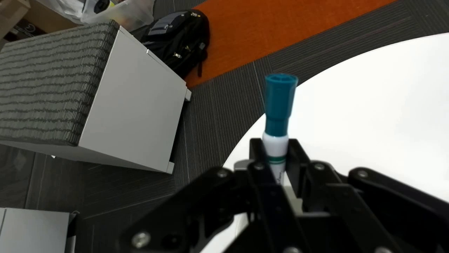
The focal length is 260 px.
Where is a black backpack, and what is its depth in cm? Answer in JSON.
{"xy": [176, 34], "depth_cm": 133.1}
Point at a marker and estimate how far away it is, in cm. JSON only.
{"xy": [281, 83], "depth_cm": 14.0}
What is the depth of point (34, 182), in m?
1.64
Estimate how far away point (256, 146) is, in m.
0.15
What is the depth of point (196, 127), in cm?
126.8
